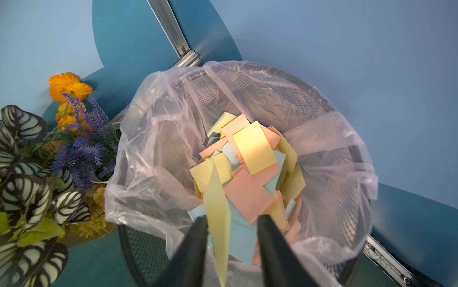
<question>is the pale yellow note at (294, 184) thinner than 4 centimetres across</question>
<answer>yes</answer>
<question>For a two-finger grasp, how wide is the yellow sticky note at (252, 142)? Answer in a sentence.</question>
<answer>I'd say 4.5 centimetres.</answer>
<question>How far from the camera would you say the pale yellow note at (294, 184) is? Tell me briefly.</question>
<answer>Close to 23.2 centimetres.</answer>
<question>Looking at this picture, how long is the pale yellow note at (294, 184)? Tell me briefly.</question>
<answer>Roughly 4.9 centimetres at its longest.</answer>
<question>camera to the yellow sticky note at (252, 142) distance pls
Answer in a sentence.</question>
<answer>That's 24.8 centimetres.</answer>
<question>Tell me the actual length of the yellow sticky note at (252, 142). Tell me briefly.</question>
<answer>Roughly 6.6 centimetres.</answer>
